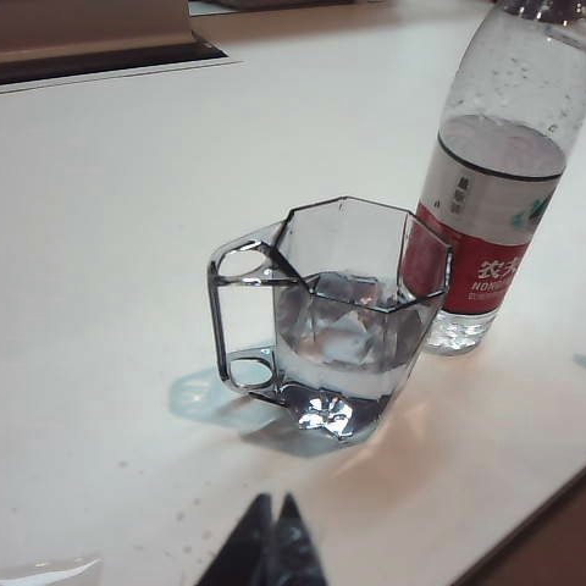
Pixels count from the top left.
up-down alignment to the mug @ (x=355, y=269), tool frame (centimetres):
4.8 down
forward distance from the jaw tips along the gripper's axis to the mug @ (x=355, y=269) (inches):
7.6
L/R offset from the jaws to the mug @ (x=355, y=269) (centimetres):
2.1 to the right
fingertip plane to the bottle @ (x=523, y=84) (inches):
7.4
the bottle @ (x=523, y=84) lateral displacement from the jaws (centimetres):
9.0 to the right
